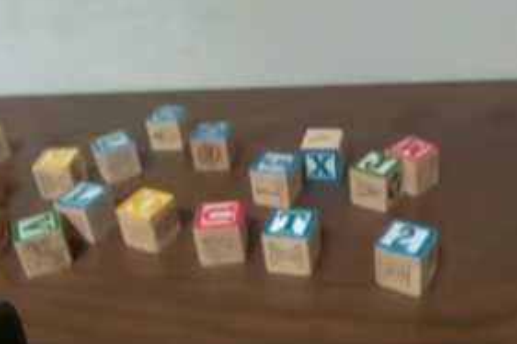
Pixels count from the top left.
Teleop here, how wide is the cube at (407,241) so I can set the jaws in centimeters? 3.6 cm
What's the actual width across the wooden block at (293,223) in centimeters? 3.4 cm
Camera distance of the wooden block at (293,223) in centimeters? 38.0 cm
